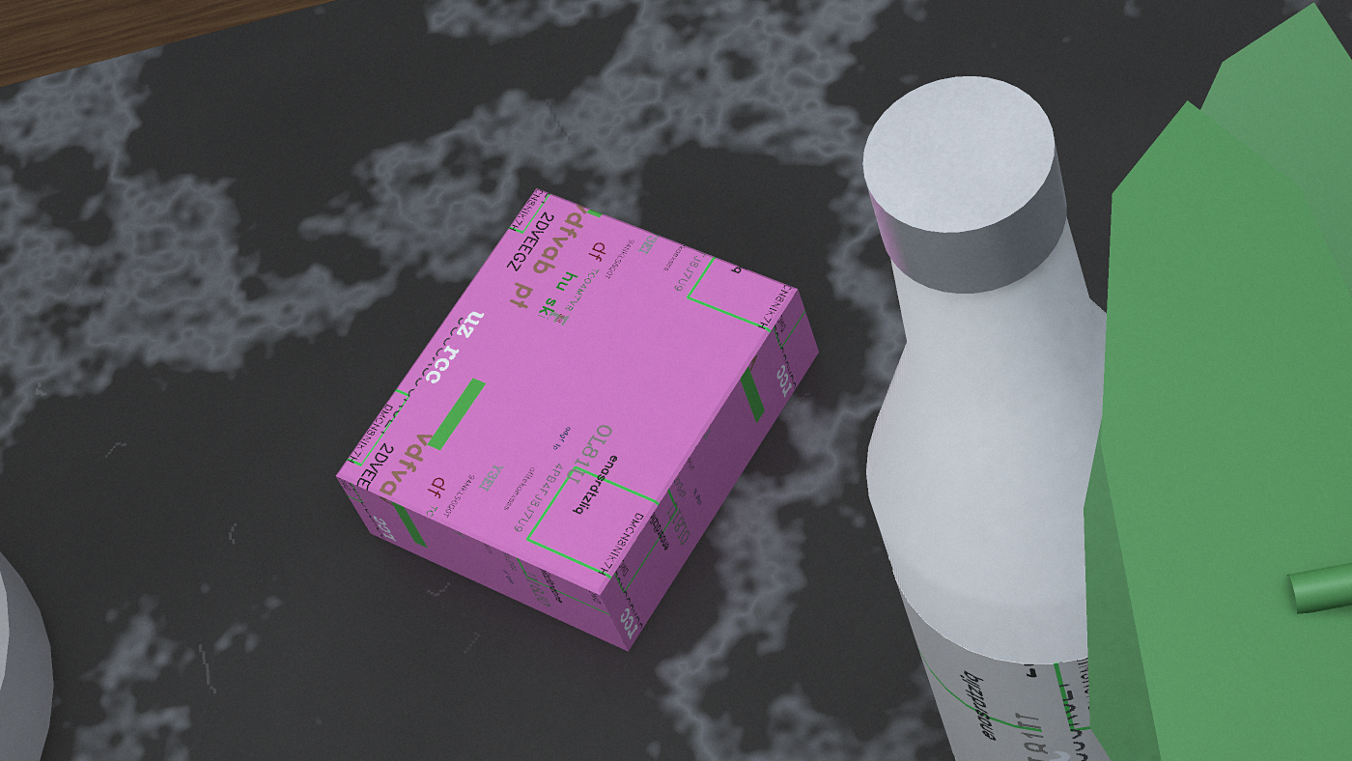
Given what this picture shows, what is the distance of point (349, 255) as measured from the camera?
79.4 centimetres

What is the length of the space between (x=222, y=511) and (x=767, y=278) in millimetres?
148

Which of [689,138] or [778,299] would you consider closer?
[778,299]

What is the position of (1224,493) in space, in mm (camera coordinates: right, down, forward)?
(53, 11, 299)

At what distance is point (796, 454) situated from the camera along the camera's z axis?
73.2cm

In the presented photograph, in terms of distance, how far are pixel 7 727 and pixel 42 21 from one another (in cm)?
149.8

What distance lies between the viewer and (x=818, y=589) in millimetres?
712

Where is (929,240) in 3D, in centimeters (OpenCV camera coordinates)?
(3.9, -2.2, 47.7)

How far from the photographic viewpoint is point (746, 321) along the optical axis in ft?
2.363

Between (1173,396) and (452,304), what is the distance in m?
0.488

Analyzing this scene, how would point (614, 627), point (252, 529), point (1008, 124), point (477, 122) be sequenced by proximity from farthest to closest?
1. point (477, 122)
2. point (252, 529)
3. point (614, 627)
4. point (1008, 124)

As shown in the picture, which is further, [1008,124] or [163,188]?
[163,188]

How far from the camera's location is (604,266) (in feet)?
2.420

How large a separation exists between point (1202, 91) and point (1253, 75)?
374mm

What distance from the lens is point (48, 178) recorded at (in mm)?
830

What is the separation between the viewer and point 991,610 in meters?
0.547

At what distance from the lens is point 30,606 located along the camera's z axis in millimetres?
742

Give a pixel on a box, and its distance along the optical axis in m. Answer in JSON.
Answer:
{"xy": [581, 415], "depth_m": 0.716}
